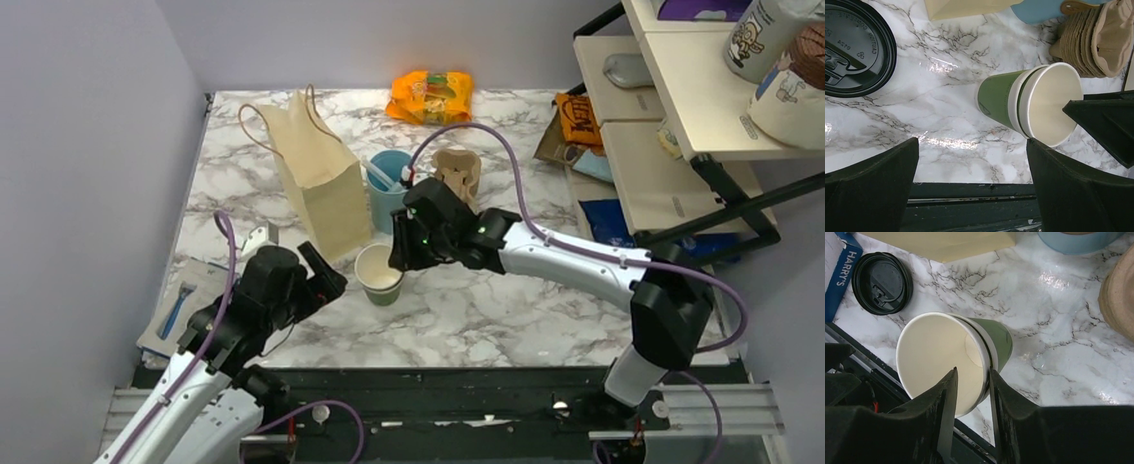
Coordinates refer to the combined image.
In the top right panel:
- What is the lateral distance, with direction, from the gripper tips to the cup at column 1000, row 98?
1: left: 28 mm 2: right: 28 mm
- 2
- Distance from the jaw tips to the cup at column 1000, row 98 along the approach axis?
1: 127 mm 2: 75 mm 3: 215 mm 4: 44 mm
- 2
